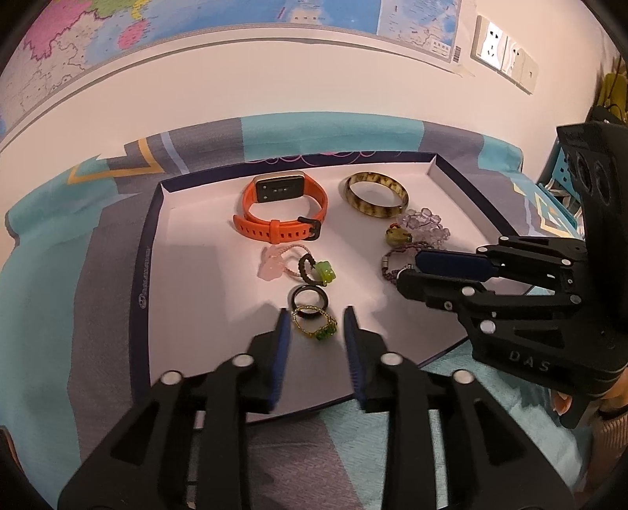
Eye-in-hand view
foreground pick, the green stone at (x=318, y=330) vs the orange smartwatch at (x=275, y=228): green stone
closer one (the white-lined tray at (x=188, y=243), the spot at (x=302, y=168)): white-lined tray at (x=188, y=243)
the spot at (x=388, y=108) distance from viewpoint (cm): 27.9
